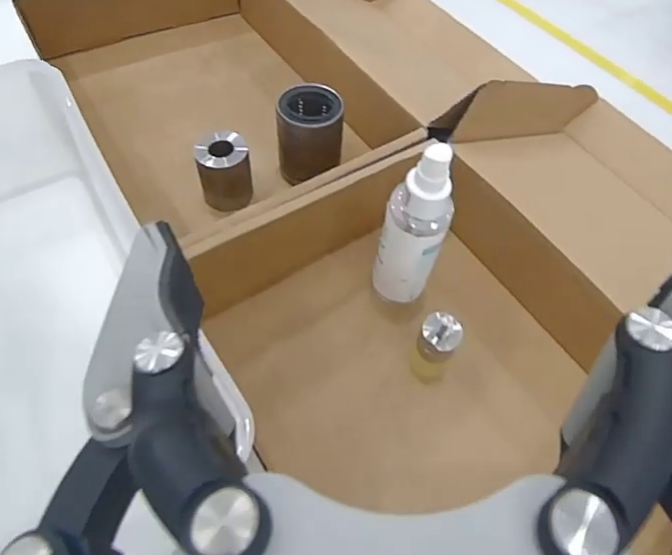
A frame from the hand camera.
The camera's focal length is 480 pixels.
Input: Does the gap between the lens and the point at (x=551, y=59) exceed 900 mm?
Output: Yes.
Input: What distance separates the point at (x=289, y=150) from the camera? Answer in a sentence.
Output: Relative to the camera, the point at (x=289, y=150) sits at a depth of 379 mm.
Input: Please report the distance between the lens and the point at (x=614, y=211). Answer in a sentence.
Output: Judging by eye, the point at (x=614, y=211) is 379 mm from the camera.
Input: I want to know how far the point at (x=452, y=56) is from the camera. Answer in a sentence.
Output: The point at (x=452, y=56) has a depth from the camera of 550 mm.
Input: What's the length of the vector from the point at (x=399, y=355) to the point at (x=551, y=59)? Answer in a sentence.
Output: As the crow flies, the point at (x=399, y=355) to the point at (x=551, y=59) is 1739 mm.
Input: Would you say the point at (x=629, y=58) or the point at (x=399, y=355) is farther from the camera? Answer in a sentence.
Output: Measured from the camera, the farther of the point at (x=629, y=58) and the point at (x=399, y=355) is the point at (x=629, y=58).
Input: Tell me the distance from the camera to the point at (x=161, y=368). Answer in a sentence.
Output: Seen from the camera, the point at (x=161, y=368) lies at a depth of 91 mm.
